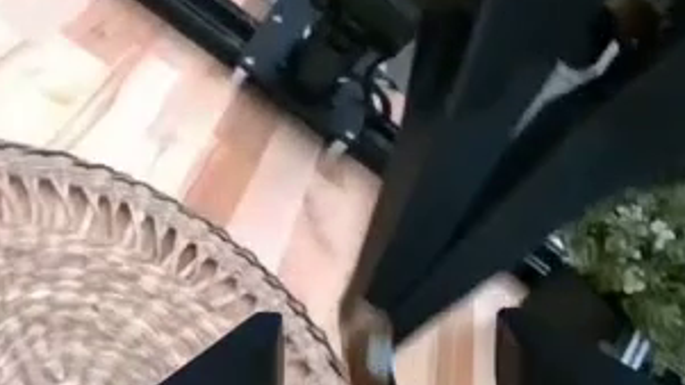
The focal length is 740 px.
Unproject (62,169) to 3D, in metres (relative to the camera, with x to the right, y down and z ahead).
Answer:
(-0.166, -0.013, 0.434)

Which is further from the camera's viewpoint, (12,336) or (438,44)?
(12,336)

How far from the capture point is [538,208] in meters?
0.124

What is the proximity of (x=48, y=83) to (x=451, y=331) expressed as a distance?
0.351 m

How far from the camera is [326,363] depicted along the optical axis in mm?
466

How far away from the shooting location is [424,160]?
122mm

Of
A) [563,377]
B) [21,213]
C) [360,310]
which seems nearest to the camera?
[563,377]

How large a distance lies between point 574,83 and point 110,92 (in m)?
0.438

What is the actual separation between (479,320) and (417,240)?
0.528 m

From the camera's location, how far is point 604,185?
0.412 feet

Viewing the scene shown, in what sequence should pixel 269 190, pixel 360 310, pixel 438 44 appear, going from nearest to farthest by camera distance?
pixel 360 310 → pixel 438 44 → pixel 269 190

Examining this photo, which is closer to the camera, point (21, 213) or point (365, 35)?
point (21, 213)

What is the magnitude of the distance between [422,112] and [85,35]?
1.536ft

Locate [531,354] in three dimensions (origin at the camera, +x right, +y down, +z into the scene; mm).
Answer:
(23, 20, 89)

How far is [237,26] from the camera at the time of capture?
2.179 ft

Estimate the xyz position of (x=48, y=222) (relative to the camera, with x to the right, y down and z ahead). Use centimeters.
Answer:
(-16.3, 1.7, 40.5)

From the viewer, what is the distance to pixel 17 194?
405 millimetres

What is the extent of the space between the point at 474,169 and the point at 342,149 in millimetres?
528

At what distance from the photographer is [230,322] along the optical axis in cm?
44.0

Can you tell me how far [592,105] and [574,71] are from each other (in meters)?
0.013

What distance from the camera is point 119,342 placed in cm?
38.0

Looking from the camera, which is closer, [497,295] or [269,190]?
[269,190]

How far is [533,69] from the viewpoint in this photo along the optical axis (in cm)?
12.3
